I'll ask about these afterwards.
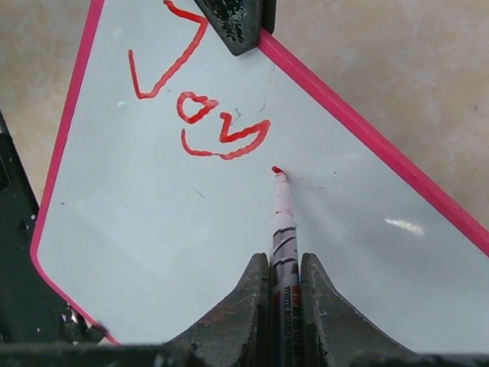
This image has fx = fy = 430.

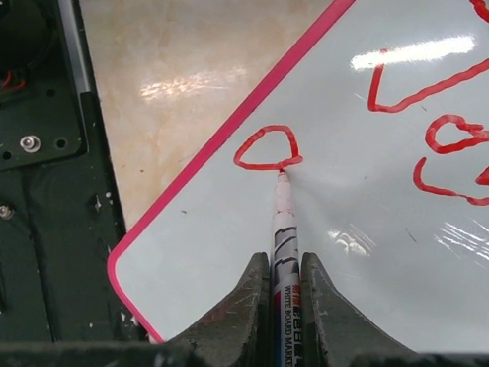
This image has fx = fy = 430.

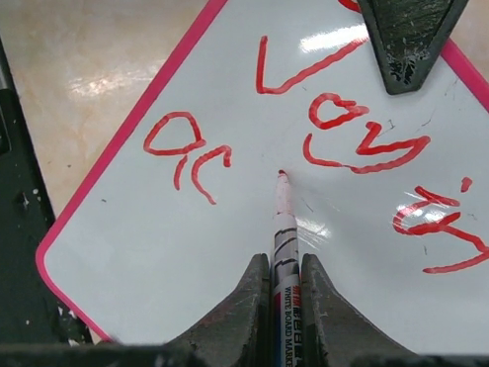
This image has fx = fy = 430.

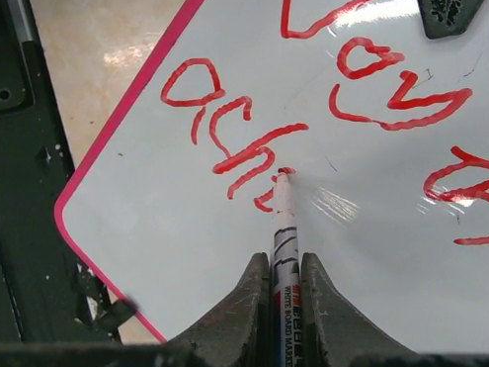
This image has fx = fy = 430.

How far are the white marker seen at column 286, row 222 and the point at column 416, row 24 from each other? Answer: 0.080 m or so.
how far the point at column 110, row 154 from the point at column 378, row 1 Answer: Around 0.159 m, point to point.
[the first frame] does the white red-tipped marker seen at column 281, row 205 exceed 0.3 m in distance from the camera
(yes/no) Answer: no
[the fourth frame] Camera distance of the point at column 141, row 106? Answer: Its depth is about 0.214 m.
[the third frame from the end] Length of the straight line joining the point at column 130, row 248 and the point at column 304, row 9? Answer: I'd say 0.233 m.
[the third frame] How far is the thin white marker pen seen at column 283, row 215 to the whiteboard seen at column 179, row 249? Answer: Around 0.101 m.
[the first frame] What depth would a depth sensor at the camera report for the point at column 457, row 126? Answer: That's 0.368 m.
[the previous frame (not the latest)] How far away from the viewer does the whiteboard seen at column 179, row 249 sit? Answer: It's roughly 0.239 m from the lens.
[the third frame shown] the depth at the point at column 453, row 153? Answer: Looks like 0.152 m.
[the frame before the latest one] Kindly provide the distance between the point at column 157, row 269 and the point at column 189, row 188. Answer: The distance is about 0.063 m.
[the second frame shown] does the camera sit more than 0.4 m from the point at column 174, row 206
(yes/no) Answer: no
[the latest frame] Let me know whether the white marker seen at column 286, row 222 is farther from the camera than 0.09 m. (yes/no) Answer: yes
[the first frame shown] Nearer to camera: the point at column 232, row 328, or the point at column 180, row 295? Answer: It's the point at column 232, row 328.
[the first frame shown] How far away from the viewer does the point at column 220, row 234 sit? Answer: 0.229 m or so.
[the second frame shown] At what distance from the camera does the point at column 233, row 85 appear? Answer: I'd estimate 0.349 m.
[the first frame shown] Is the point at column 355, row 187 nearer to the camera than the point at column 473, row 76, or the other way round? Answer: The point at column 355, row 187 is nearer the lens.
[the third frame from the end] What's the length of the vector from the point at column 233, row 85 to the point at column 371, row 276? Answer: It's about 0.214 m.
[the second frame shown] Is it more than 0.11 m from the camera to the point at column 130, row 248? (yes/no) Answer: yes
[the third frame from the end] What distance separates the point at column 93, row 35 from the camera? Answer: Roughly 0.363 m.
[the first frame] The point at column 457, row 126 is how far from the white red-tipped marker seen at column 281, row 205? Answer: The distance is about 0.278 m.
